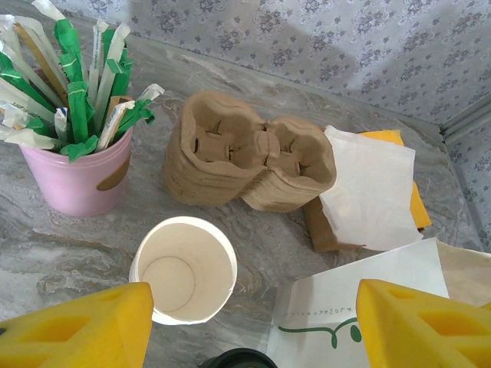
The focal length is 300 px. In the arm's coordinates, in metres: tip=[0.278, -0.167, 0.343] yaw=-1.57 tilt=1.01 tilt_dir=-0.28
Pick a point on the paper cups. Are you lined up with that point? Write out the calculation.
Paper cups: pixel (184, 268)
Going straight down, the gripper lands at: (144, 335)
Offset right in the image ≈ 0.028 m
Offset up in the image ≈ 0.070 m
Image right, in the arm's axes = (cos(yaw), sin(yaw)) = (cos(-1.57), sin(-1.57)) = (0.001, -1.000)
Image up, in the arm's axes = (-sin(yaw), cos(yaw)) = (1.000, 0.001)
Move = offset right × image right + offset up × image up = 0.028 × (0.001, -1.000) + 0.070 × (1.000, 0.001) = (0.070, -0.028) m
Goal = tip + move = (0.278, -0.167) + (0.070, -0.028) = (0.348, -0.195) m
Distance to move = √(0.070² + (-0.028)²) = 0.075 m
Lined up (within 0.02 m)? 0.075 ≥ 0.02, so no
